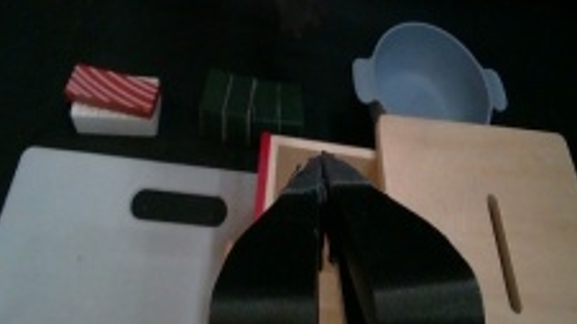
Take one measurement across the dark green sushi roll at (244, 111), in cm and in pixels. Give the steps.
Actual size ≈ 9.6 cm
Endpoints: (200, 103), (303, 122)
Size in the image = sqrt((303 - 200)^2 + (122 - 103)^2) = 105 px
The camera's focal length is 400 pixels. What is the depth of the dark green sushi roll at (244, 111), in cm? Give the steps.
Depth = focal length * actual size / size in the image = 400 * 9.6 / 105 = 36.6 cm
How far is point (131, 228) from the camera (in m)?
0.333
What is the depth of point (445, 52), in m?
0.422
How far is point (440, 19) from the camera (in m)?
0.528
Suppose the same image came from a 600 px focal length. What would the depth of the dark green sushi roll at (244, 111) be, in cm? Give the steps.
Depth = focal length * actual size / size in the image = 600 * 9.6 / 105 = 54.9 cm
